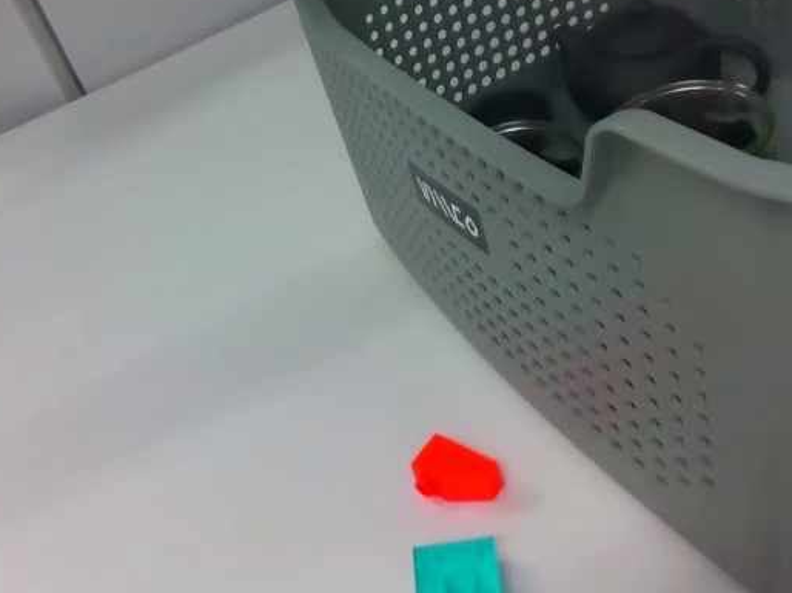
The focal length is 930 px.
In pixel coordinates where y counts downward from the top row, which of the dark teapot at 646,46 or the small red block at 450,470 has the smaller y value?
the dark teapot
If a vertical line is drawn on the image halfway between the dark teapot at 646,46 and the small red block at 450,470, is the dark teapot at 646,46 to its right or left?
right
Would a person facing the camera see the small red block at 450,470 to the left of the dark teapot at 646,46?
no
